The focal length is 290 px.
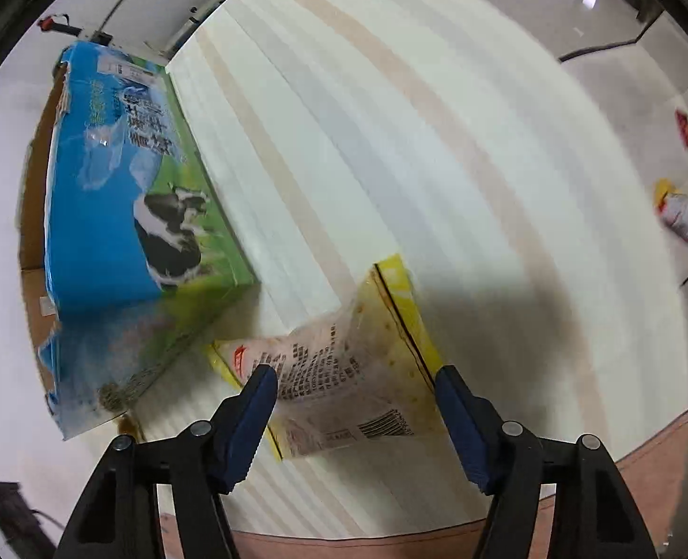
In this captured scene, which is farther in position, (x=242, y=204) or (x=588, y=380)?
(x=242, y=204)

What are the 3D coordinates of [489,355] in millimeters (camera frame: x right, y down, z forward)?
(61, 31, 110)

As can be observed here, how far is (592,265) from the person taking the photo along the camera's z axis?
0.088m

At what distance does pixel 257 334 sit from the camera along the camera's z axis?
0.156 metres

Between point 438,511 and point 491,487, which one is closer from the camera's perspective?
point 491,487

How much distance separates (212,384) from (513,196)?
8.15 inches

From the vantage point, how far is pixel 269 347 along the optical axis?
0.148 metres

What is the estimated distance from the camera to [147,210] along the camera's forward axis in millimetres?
108

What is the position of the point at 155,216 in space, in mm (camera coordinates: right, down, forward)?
(-86, -30, 112)

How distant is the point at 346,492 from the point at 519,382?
12.2 centimetres

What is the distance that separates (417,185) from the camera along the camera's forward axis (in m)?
0.116

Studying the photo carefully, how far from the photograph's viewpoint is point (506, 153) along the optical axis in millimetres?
99

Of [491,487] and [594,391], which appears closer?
[491,487]

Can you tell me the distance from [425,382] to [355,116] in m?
0.126

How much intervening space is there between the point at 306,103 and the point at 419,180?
75 mm

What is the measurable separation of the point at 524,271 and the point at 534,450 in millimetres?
70

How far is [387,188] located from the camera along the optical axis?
0.399 feet

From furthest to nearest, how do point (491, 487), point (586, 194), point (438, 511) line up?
1. point (438, 511)
2. point (586, 194)
3. point (491, 487)

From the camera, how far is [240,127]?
153 mm

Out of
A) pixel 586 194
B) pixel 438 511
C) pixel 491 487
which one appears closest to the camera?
pixel 491 487

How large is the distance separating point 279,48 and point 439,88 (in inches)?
4.23

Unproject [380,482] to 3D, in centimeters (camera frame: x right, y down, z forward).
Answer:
(2.0, 11.6, 13.8)

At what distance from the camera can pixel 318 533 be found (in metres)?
0.162
